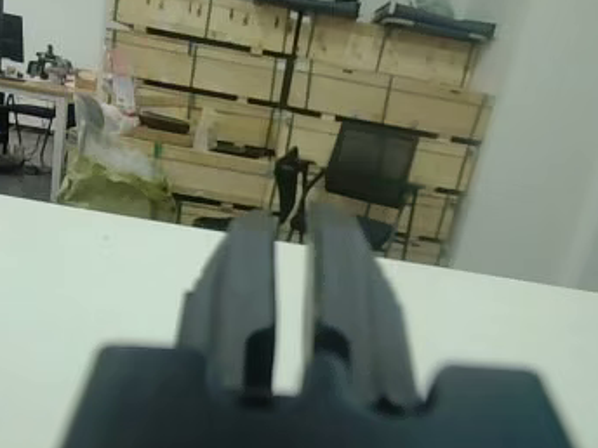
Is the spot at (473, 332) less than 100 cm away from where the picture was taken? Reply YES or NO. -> YES.
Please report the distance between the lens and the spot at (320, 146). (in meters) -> I'd estimate 3.067 m.
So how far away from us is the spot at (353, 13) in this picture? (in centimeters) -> Maybe 285.6 cm.
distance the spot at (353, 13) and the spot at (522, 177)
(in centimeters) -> Roughly 125.1 cm in a straight line.
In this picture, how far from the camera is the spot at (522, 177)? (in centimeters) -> Estimated at 267.2 cm.
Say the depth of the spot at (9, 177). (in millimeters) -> Somewhere near 3742 mm.
